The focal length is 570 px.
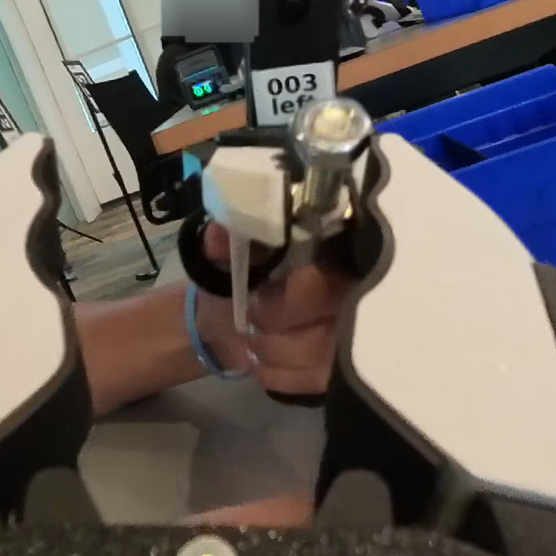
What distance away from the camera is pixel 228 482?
1.087 ft

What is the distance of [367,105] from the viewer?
29.91 inches

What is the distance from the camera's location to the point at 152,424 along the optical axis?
1.325 feet

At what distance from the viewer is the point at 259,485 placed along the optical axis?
0.323 metres

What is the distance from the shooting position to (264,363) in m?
0.261

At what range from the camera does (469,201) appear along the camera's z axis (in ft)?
0.346
